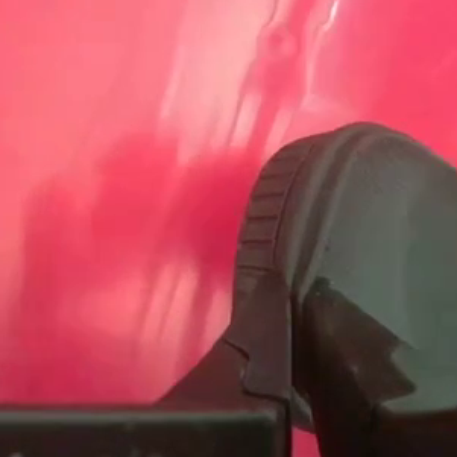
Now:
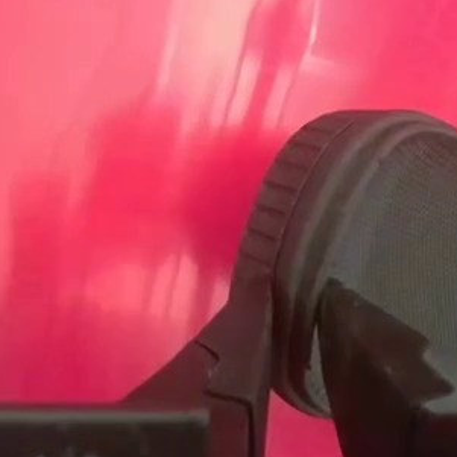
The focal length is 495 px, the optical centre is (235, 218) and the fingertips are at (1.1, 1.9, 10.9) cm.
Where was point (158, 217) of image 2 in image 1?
[158, 235]
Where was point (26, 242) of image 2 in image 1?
[35, 256]
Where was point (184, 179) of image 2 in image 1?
[183, 201]
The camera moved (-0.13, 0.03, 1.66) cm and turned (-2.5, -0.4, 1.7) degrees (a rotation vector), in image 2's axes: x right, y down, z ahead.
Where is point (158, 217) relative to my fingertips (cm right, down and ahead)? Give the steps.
In image 1: (158, 235)
Lens distortion: small
Without the rotation = (158, 235) rotated by (2.5, 0.4, -1.7) degrees = (162, 216)
Parallax in x = 162 - 158 = 4 px, too small to triangulate
Depth by eye ~ 19.7 cm
Right of the camera = (x - centre x) * depth / focal length = (158 - 235) * 19.7 / 495 = -3.1 cm
Down from the camera = (y - centre y) * depth / focal length = (217 - 218) * 19.7 / 495 = 0.0 cm
From the fingertips = (right, down, depth) - fingertips = (-3.1, 0.0, 19.7) - (1.1, 1.9, 10.9) = (-4.2, -1.9, 8.8) cm
Would closing now pinch that exact spot? no
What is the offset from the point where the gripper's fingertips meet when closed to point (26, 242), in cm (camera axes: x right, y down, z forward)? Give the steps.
In image 1: (35, 256)
Lens distortion: small
Without the rotation = (35, 256) rotated by (2.5, 0.4, -1.7) degrees = (40, 240)
Parallax in x = 40 - 26 = 14 px
Pixels from centre = 40 - 235 = -195 px
Depth = (focal length * move right - pixels from centre * move ahead) / parallax = (495 * (-0.13) - (-195) * 1.66) / 14 = (-64.35 - (-323.7)) / 14 = 259.35 / 14 = 18.5 cm
Right of the camera = (x - centre x) * depth / focal length = (26 - 235) * 18.5 / 495 = -7.8 cm
Down from the camera = (y - centre y) * depth / focal length = (242 - 218) * 18.5 / 495 = 0.9 cm
From the fingertips = (right, down, depth) - fingertips = (-7.8, 0.9, 18.5) - (1.1, 1.9, 10.9) = (-8.9, -1.0, 7.6) cm
Would closing now pinch that exact spot? no
